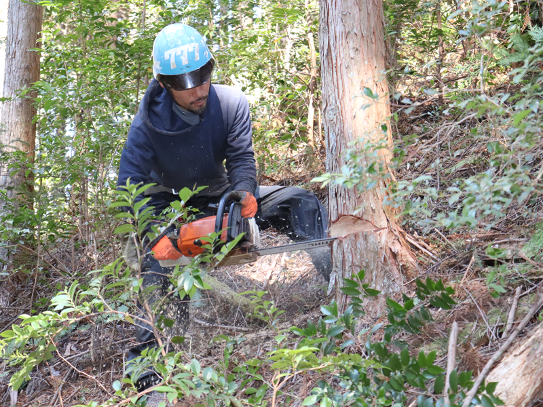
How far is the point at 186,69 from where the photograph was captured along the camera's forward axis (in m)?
3.59

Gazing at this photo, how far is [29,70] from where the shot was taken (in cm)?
628

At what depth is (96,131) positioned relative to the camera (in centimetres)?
467

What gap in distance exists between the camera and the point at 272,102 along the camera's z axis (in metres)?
6.76

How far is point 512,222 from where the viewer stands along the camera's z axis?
3.36 meters

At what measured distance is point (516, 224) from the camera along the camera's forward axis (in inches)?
130

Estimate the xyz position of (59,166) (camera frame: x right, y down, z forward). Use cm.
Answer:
(-256, -45, 541)

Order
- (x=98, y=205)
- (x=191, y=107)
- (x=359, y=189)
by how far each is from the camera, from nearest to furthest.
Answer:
(x=359, y=189) → (x=191, y=107) → (x=98, y=205)

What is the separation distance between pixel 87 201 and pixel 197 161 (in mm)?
1431

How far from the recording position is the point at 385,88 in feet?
11.2

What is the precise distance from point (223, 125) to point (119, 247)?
6.21 ft

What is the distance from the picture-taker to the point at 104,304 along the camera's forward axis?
2392mm

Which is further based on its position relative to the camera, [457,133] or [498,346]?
[457,133]

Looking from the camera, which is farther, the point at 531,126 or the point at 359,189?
the point at 359,189

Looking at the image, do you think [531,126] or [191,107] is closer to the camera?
[531,126]

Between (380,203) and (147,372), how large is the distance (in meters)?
2.17

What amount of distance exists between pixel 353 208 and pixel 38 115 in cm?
384

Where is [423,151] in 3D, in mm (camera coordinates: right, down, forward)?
(912, -311, 2712)

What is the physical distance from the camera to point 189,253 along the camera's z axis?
3405 millimetres

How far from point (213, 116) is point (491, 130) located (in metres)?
2.29

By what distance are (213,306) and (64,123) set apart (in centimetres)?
275

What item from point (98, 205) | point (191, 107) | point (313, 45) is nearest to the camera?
point (191, 107)

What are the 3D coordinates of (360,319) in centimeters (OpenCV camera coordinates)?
(60, 79, 308)
